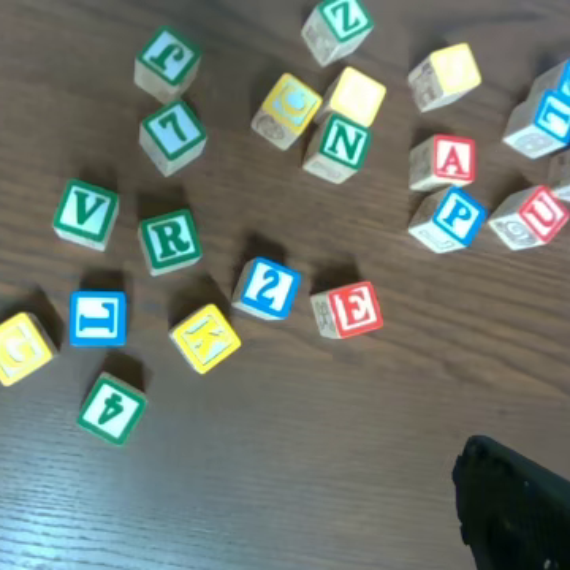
In the pointing direction, the distance still to close between the jaws and the blue-edged block located at (98,307) is 18.1cm.
With the gripper as reference, the yellow cube located at (355,95) sits to the right.
Measured against the claw, the blue-edged block located at (98,307) lies left.
Along the gripper's pointing direction, the yellow cube located at (355,95) lies ahead of the fingertips by 27.4cm.
